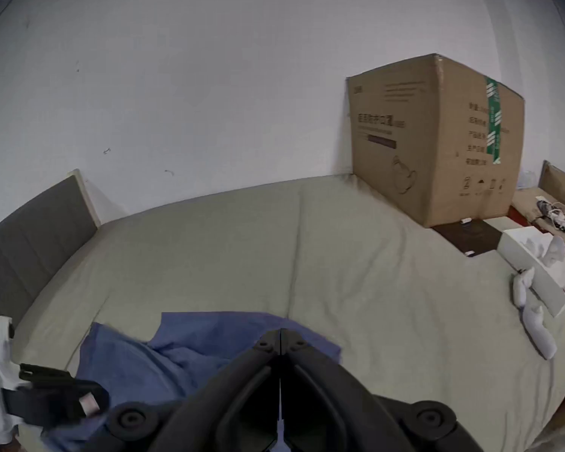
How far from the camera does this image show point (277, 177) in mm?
1048

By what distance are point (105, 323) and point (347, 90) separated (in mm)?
1255

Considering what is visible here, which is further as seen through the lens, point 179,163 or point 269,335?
point 179,163

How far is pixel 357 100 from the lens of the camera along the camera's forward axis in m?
0.83

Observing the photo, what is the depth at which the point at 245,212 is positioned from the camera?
765 mm

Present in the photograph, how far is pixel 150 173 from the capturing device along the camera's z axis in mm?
946

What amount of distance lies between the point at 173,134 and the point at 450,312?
1.17 meters

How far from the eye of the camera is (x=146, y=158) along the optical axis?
2.976 feet

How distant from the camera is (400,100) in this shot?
21.31 inches

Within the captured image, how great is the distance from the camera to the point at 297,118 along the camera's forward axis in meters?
0.93

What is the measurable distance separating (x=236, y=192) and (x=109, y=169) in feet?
2.42

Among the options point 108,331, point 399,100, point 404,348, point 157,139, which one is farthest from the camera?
point 157,139

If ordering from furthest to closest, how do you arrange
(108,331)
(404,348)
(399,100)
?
(399,100)
(108,331)
(404,348)

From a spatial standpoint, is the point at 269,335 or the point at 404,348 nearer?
the point at 269,335

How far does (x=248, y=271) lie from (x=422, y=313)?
14.42 inches

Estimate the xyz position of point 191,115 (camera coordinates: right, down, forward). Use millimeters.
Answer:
(-413, -519, 857)

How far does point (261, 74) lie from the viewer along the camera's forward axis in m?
0.81

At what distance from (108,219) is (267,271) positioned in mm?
1160

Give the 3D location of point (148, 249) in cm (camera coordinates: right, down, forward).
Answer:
(-44.7, 7.2, 62.1)

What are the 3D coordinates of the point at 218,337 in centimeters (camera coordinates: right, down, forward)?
(-10.8, 18.5, 31.7)

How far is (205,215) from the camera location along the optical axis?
801mm

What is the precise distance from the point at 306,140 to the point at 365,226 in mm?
584

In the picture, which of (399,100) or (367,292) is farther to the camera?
(399,100)
